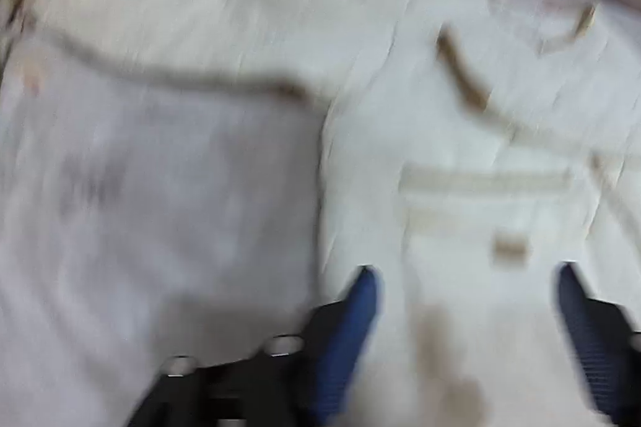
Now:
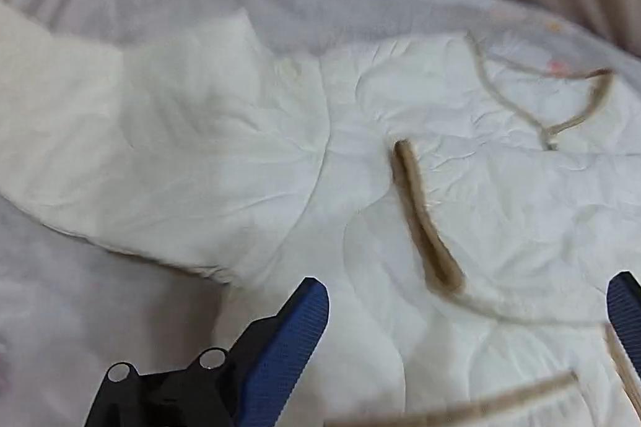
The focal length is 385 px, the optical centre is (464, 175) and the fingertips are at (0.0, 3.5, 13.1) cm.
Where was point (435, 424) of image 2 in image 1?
[475, 190]
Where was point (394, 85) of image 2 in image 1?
[432, 7]
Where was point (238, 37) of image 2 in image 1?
out of view
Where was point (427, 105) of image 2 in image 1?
[456, 18]
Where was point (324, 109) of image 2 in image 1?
[390, 14]
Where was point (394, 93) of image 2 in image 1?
[433, 11]
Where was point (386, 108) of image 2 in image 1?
[428, 18]
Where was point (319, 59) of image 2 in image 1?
out of view
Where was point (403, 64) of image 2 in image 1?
out of view
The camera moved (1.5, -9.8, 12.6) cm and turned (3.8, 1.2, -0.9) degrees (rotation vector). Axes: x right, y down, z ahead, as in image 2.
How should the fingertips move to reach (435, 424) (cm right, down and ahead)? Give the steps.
Match in image 1: (475, 190)
Lens distortion: too large to triangulate
Estimated depth ≈ 15.3 cm
Right of the camera ≈ -1.4 cm
Down from the camera ≈ 11.7 cm
Offset = (right, down, depth) - fingertips = (-1.4, 11.7, 15.3) - (0.0, 3.5, 13.1) = (-1.4, 8.2, 2.2) cm
Would the fingertips close on that exact spot? no
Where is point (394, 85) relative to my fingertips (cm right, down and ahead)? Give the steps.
Match in image 1: (432, 7)
Lens distortion: too large to triangulate
Estimated depth ≈ 29.2 cm
Right of the camera ≈ -5.4 cm
Down from the camera ≈ -7.0 cm
Offset = (right, down, depth) - fingertips = (-5.4, -7.0, 29.2) - (0.0, 3.5, 13.1) = (-5.4, -10.5, 16.1) cm
Would the fingertips close on that exact spot? no
